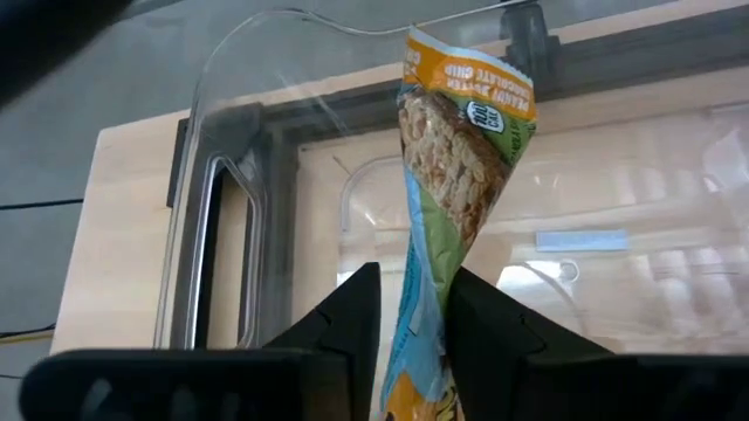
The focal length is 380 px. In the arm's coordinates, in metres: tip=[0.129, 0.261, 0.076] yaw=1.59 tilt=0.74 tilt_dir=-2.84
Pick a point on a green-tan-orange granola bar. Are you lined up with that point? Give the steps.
Green-tan-orange granola bar: at (460, 152)
Going straight down, the gripper lands at: (443, 311)
Gap right in the picture: about 0.016 m
Gap up in the picture: about 0.022 m
Picture right, in the arm's axes = (cos(yaw), sin(yaw)) = (cos(1.59), sin(1.59)) = (-0.019, 1.000)
Picture up, in the arm's axes = (-sin(yaw), cos(yaw)) = (-1.000, -0.019)
Move = gap right * picture right + gap up * picture up = 0.016 * (-0.019, 1.000) + 0.022 * (-1.000, -0.019) = (-0.022, 0.016) m
Target = tip + move = (0.129, 0.261) + (-0.022, 0.016) = (0.107, 0.277) m
Length of the move = sqrt((-0.022)^2 + 0.016^2) = 0.027 m
Lined up (within 0.02 m)? 0.027 >= 0.02, so no
